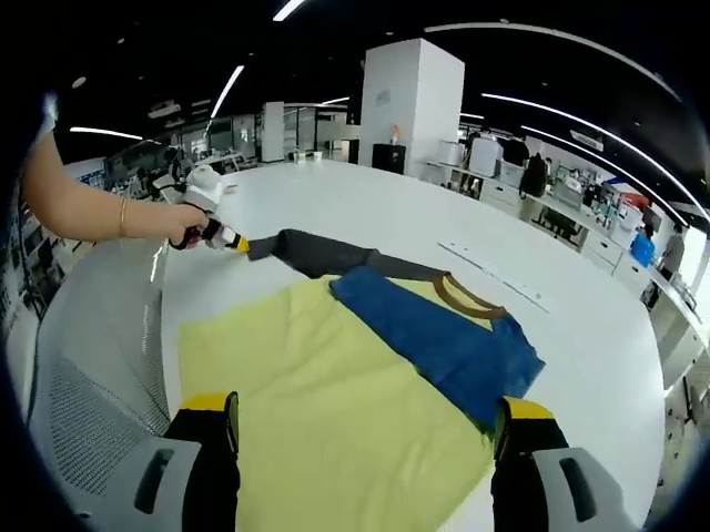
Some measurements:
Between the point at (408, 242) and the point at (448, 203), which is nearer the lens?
point at (408, 242)
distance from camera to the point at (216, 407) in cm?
7.7
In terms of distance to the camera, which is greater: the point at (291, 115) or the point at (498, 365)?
point at (291, 115)
